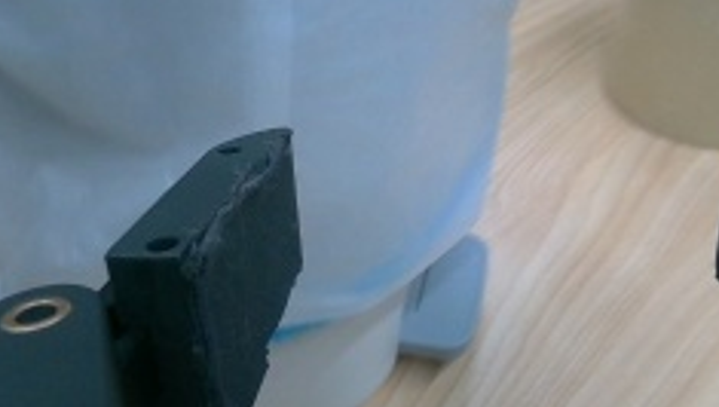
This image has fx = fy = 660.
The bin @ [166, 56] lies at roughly fourteen centimetres from the camera.
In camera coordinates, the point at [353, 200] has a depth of nineteen centimetres.
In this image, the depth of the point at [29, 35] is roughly fourteen centimetres.
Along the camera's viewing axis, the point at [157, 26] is fourteen centimetres out.
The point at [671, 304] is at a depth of thirty-four centimetres.
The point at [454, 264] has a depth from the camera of thirty-two centimetres.
